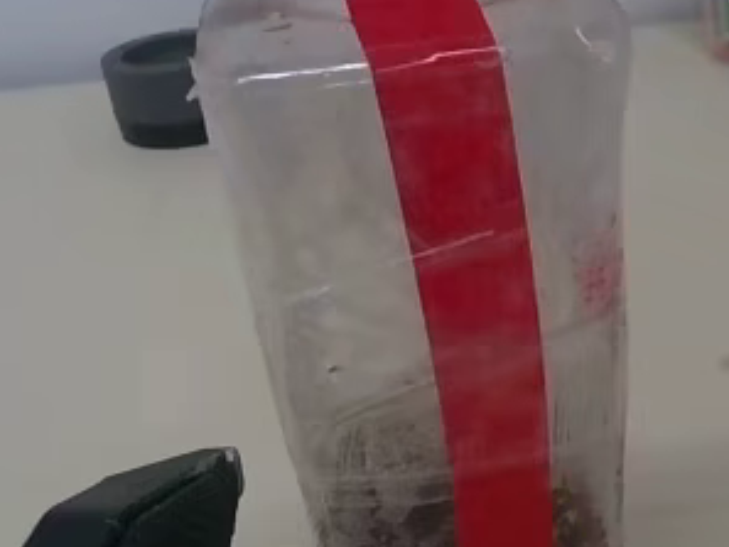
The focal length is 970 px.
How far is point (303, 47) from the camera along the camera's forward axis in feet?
0.330

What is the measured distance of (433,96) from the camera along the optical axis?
9.9 cm

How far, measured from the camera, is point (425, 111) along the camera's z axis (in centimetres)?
10.0

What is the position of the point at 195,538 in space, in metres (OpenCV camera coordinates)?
(-0.016, 0.025, 0.091)

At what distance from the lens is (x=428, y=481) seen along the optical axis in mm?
120

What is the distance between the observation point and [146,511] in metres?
0.082

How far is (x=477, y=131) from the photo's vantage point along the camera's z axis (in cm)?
10.1

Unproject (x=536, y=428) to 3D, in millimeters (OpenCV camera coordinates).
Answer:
(21, 19, 117)

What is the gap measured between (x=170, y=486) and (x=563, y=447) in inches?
2.02

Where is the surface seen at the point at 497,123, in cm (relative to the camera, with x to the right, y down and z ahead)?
(1.4, -1.5, 10.0)

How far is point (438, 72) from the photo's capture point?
98 millimetres

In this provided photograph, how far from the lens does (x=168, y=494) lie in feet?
0.289

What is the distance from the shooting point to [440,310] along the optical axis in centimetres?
11.0

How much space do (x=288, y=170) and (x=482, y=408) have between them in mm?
36
